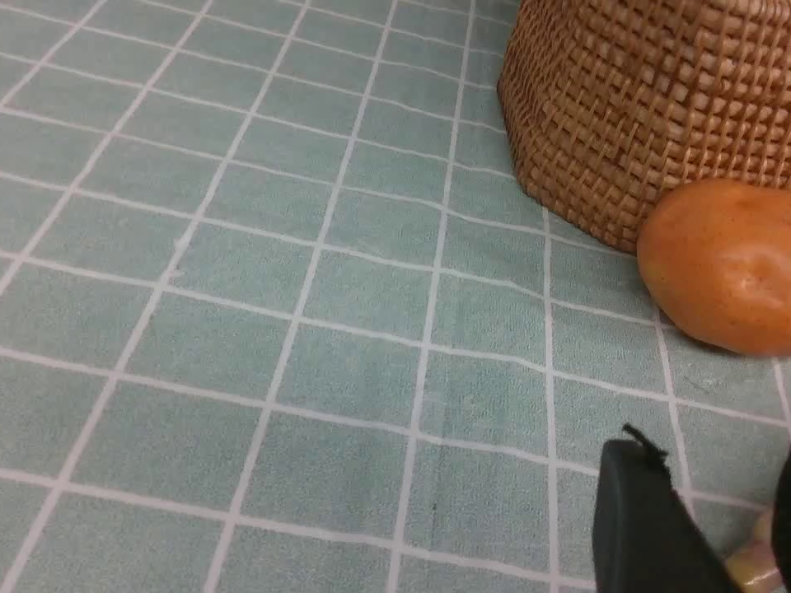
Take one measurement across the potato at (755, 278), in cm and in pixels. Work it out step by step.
Actual size ~ 6.7 cm
Endpoints: (740, 353), (775, 189)
Size in pixels = sqrt((775 - 740)**2 + (353 - 189)**2) = 168 px
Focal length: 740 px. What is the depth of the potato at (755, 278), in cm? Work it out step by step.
Distance = focal length * actual size / size in pixels = 740 * 6.7 / 168 = 29.5 cm
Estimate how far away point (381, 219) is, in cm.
32.2
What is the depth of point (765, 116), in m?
0.29
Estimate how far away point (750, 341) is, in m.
0.28
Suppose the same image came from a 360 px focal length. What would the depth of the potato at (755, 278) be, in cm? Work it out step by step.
Distance = focal length * actual size / size in pixels = 360 * 6.7 / 168 = 14.4 cm
